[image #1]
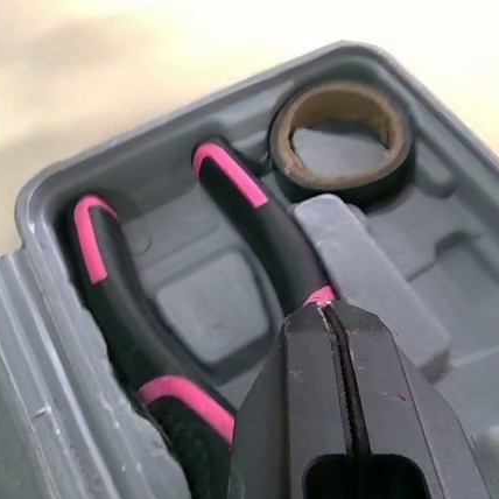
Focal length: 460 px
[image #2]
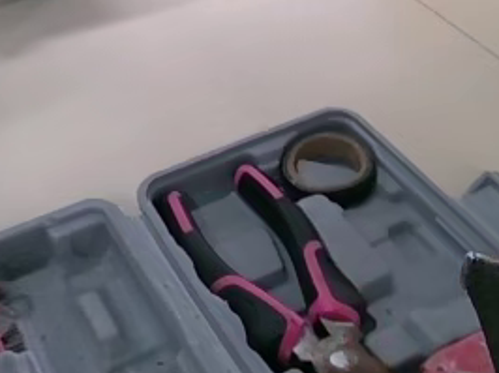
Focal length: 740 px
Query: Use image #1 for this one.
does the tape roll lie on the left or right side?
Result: right
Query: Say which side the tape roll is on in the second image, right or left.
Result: right
